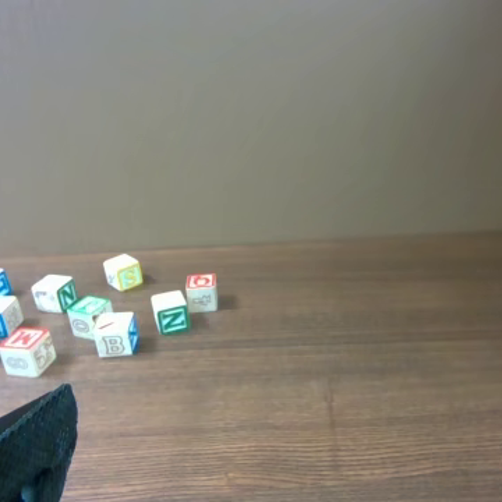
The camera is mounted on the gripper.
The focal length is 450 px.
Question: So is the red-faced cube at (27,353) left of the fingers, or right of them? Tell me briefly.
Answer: That's left.

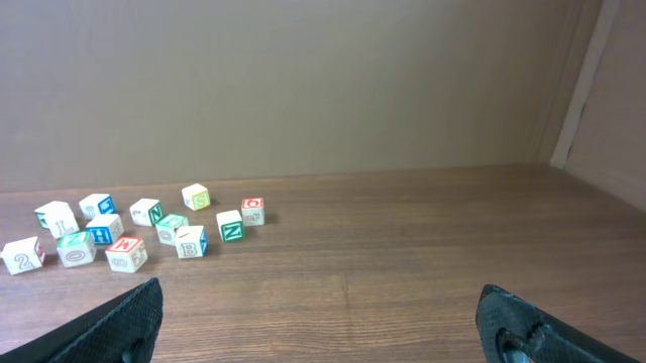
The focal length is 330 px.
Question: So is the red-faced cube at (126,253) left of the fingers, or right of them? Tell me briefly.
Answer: That's left.

